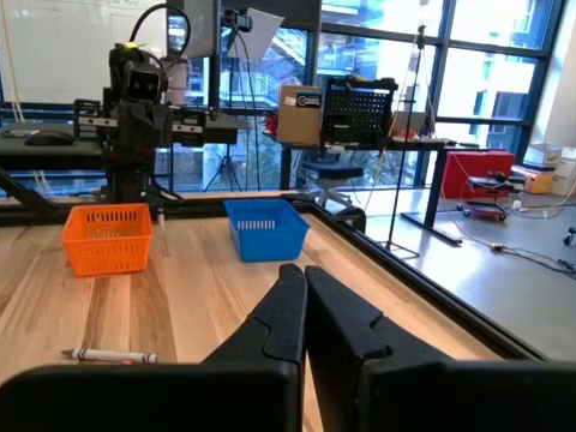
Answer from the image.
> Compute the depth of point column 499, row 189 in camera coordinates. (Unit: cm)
427.4 cm
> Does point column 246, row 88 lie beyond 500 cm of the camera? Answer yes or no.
No
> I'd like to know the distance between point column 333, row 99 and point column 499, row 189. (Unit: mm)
2745 mm
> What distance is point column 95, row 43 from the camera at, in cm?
246.0 cm
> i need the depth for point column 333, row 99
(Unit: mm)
2455 mm
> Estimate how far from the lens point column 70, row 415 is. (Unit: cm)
3.4 cm
